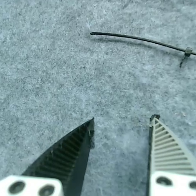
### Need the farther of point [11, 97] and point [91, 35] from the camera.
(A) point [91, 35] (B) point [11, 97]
B

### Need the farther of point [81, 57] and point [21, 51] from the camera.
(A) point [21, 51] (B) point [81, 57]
A

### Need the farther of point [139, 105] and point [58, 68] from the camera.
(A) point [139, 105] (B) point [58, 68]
B

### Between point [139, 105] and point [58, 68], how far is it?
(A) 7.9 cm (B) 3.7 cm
A

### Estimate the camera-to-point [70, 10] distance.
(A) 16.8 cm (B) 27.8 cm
A

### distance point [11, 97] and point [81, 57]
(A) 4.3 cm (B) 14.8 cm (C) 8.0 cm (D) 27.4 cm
C

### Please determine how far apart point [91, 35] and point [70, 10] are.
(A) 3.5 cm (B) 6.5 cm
A

